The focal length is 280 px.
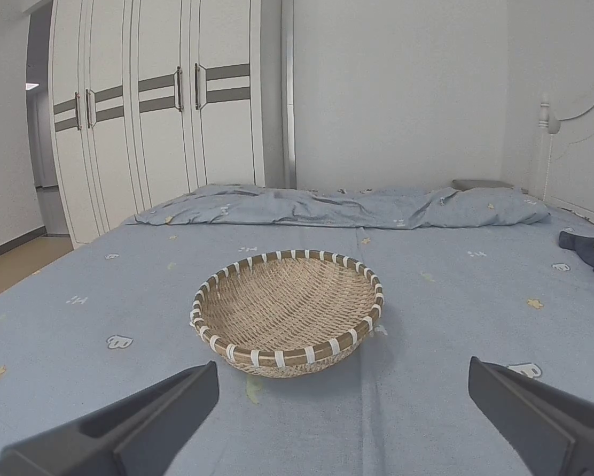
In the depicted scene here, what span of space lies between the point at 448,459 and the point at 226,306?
378mm

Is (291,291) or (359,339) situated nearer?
(359,339)

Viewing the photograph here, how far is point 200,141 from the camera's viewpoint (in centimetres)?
142.2

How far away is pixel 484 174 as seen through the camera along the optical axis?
66.55 inches

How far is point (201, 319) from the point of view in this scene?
1.101 ft

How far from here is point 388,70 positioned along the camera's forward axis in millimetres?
1584

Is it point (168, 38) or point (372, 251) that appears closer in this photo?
point (372, 251)

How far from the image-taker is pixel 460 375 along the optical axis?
0.977ft

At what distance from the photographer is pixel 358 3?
4.770 ft

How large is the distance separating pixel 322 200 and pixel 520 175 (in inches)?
56.97

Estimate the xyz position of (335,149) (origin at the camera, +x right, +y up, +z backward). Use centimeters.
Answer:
(25.2, 60.6, -182.7)

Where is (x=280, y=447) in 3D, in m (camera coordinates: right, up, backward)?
(-0.024, -0.212, -0.244)

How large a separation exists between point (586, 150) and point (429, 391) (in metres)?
1.340

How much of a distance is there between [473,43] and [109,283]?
7.603ft

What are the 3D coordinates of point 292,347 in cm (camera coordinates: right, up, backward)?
(-0.8, -15.4, -37.8)

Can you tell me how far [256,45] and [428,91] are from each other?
1.152 meters

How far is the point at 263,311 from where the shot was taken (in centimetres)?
47.1

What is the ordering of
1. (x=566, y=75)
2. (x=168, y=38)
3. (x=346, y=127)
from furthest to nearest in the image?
(x=346, y=127) → (x=168, y=38) → (x=566, y=75)

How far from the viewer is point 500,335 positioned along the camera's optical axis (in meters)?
0.348

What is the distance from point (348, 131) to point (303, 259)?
4.907 feet

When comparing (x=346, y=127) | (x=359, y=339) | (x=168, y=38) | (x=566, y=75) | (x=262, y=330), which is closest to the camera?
(x=359, y=339)

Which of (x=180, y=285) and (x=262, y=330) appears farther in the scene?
(x=180, y=285)

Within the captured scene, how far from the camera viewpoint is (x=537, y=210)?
79.2 cm
